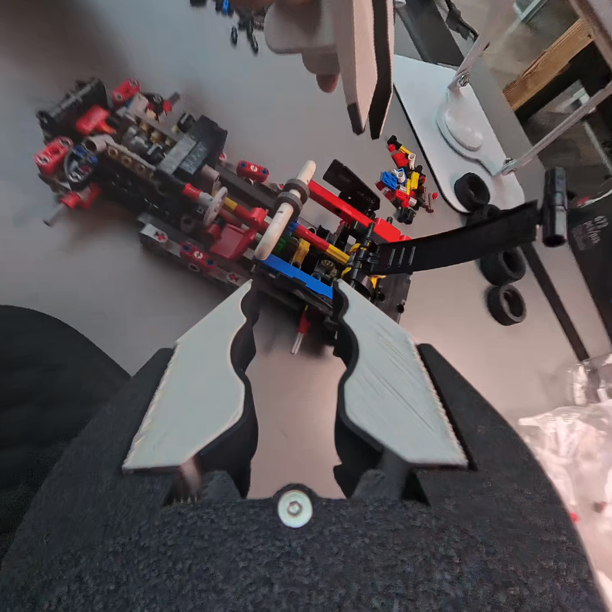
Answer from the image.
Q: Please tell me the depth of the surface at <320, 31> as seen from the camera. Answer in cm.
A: That's 16.3 cm.
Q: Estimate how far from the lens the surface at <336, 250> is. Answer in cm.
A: Depth: 20.4 cm.
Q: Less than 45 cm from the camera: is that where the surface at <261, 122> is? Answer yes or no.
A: yes
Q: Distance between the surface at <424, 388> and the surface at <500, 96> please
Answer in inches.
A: I'd say 24.6 in.
